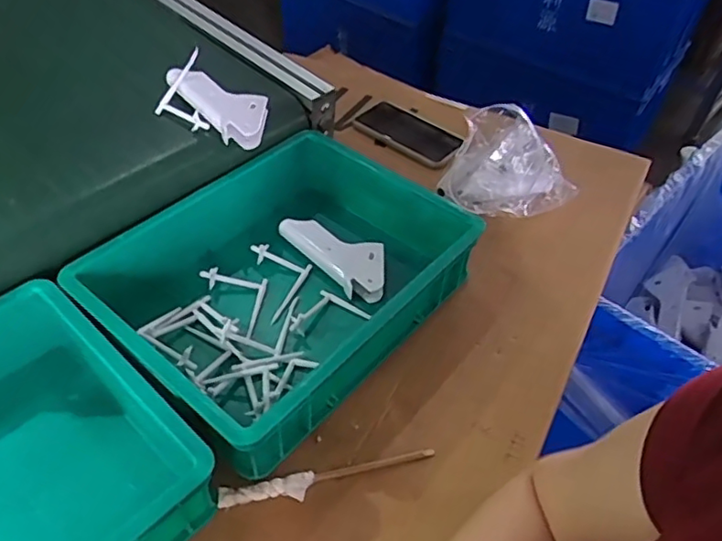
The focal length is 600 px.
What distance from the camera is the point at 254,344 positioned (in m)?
0.582

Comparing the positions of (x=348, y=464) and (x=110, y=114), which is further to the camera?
(x=110, y=114)

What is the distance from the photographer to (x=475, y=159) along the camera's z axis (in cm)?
77.7

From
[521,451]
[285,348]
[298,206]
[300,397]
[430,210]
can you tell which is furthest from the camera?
[298,206]

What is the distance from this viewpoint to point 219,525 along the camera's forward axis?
47.5cm

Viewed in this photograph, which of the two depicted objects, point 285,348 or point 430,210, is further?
point 430,210

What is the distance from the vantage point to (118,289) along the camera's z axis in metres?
0.581

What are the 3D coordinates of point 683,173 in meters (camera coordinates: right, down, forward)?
(0.453, -0.137, 0.838)

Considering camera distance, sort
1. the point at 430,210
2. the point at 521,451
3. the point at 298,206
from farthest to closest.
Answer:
the point at 298,206
the point at 430,210
the point at 521,451

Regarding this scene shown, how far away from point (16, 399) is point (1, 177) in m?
0.213

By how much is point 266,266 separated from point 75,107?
28.4cm

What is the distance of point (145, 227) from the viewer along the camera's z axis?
2.022ft

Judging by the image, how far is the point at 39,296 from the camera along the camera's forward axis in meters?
0.536

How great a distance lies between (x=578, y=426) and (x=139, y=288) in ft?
1.963

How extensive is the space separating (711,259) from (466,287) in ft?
2.118

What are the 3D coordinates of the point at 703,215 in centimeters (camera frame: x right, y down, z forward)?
(58.2, -9.4, 101.3)

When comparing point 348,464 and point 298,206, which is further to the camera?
point 298,206

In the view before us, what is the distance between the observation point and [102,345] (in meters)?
0.502

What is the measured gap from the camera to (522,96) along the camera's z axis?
1.945 metres

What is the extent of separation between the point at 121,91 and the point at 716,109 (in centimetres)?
253.5

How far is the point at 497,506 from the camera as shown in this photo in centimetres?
40.7

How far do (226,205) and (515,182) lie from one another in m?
0.351

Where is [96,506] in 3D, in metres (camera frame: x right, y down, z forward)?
(-0.214, 0.192, 0.483)
